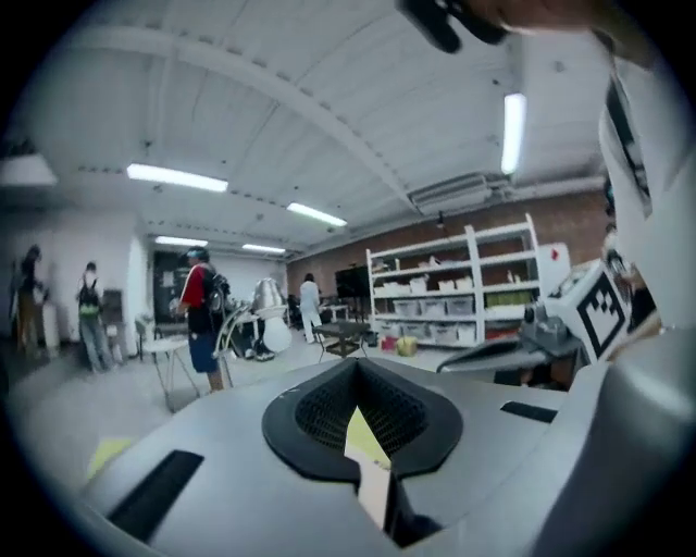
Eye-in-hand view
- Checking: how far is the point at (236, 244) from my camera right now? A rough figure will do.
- 4.46 m
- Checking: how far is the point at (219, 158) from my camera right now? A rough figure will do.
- 1.50 m
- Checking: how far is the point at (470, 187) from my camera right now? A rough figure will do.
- 2.31 m
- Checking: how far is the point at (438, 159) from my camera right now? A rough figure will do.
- 2.02 m
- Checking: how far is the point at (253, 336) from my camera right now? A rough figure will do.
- 2.79 m
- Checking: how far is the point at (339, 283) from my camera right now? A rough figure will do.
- 4.55 m
